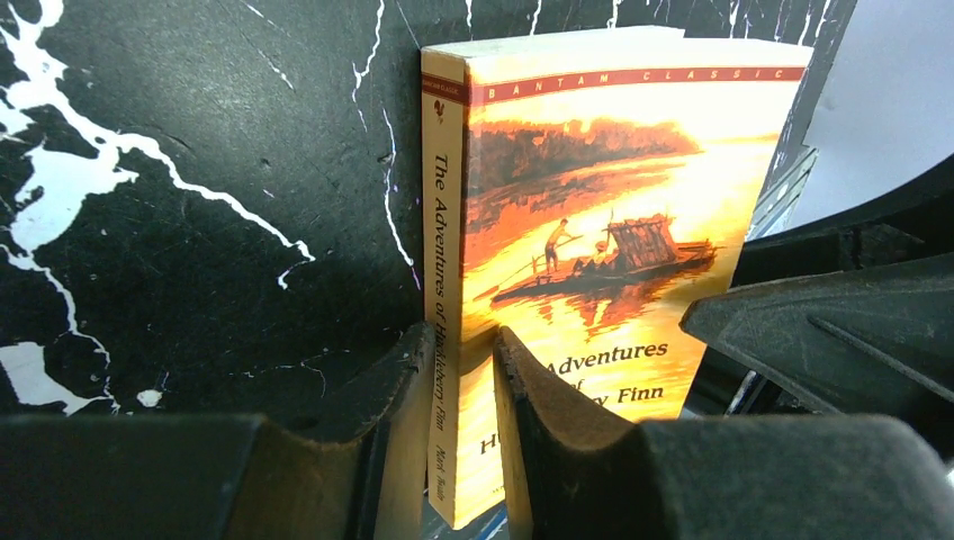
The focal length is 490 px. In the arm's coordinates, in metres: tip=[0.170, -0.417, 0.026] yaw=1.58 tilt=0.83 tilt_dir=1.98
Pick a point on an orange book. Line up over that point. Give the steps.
Orange book: pixel (601, 134)
Spot straight below the gripper: (460, 332)
Error right in the picture: about 0.030 m
Error up in the picture: about 0.059 m
Picture right, in the arm's axes = (cos(yaw), sin(yaw)) = (cos(1.58), sin(1.58)) = (-0.009, 1.000)
Picture up, in the arm's axes = (-sin(yaw), cos(yaw)) = (-1.000, -0.009)
Move = error right * picture right + error up * picture up = 0.030 * (-0.009, 1.000) + 0.059 * (-1.000, -0.009) = (-0.059, 0.029) m
New position = tip + move = (0.170, -0.417) + (-0.059, 0.029) = (0.111, -0.388) m
Distance to move = sqrt((-0.059)^2 + 0.029^2) = 0.066 m
Already lined up (within 0.02 m)? 0.066 >= 0.02, so no
